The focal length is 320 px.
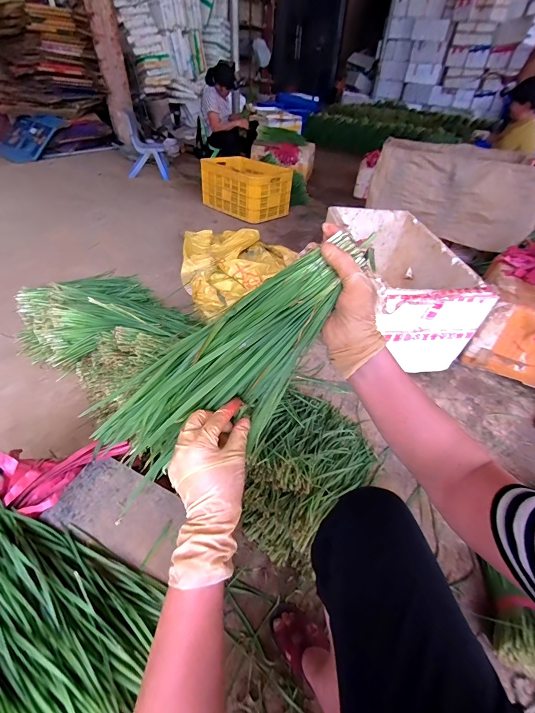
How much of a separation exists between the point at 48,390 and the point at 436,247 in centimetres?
143.1

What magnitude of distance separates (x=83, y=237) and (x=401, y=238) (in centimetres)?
168.5

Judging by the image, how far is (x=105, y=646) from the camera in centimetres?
36.5

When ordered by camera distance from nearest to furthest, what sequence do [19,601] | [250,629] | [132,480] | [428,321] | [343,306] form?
[343,306], [19,601], [132,480], [250,629], [428,321]

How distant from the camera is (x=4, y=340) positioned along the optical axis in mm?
1161

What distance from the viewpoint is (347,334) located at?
32.2 cm

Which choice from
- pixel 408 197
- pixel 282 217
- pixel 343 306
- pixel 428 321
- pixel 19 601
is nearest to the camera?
pixel 343 306

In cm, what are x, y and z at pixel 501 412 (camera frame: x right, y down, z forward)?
(79.5, 19.1, 107.4)

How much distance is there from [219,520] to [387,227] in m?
1.478

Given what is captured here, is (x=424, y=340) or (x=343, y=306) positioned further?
(x=424, y=340)

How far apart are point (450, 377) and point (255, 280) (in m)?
0.928

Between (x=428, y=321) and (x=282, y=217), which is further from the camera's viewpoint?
(x=282, y=217)

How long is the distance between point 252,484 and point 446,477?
0.411m

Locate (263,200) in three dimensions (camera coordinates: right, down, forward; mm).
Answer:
(-25, -1001, 2020)

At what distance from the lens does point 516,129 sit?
204.9cm

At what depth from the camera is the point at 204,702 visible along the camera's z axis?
0.742ft

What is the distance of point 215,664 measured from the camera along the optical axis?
0.243 m

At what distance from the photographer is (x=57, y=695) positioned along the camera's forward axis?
325 mm

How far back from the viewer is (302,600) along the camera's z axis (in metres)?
0.667

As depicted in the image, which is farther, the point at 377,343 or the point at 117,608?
the point at 117,608

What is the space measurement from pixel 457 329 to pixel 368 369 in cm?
86.0

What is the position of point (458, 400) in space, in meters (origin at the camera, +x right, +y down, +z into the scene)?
(0.667, 0.154, 1.104)

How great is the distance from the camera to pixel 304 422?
2.721 feet
